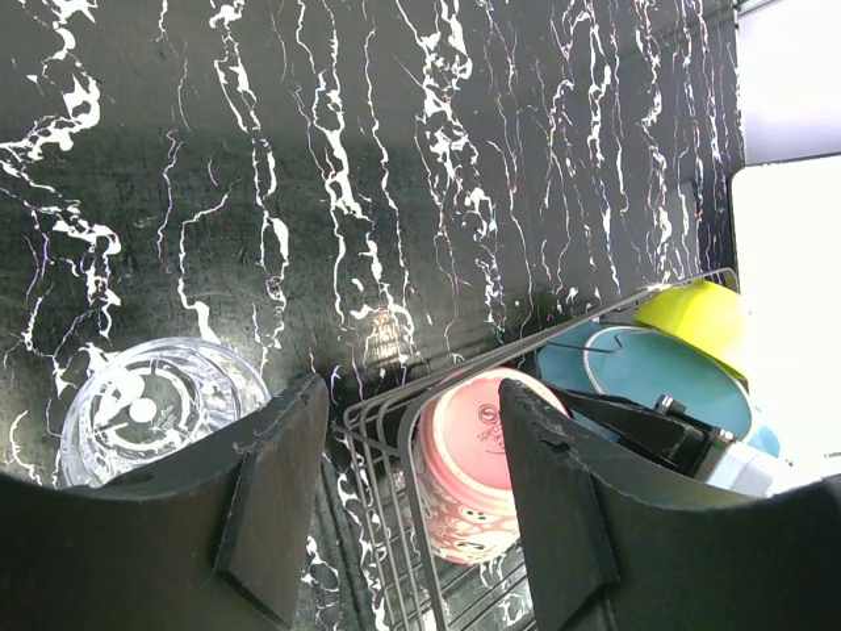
<question>Keeping the pink mug where it is, which way must the yellow-green bowl seen at (702,314) be moved to reach it, right or left?</question>
<answer>Left.</answer>
<question>To put the pink mug at the yellow-green bowl seen at (702,314), which way in the frame must it move? Answer with up or down.</question>
<answer>Up.</answer>
<question>What is the depth of the yellow-green bowl seen at (702,314) relative to the pink mug, as seen from the camera: farther or closer?</question>
<answer>Farther.</answer>
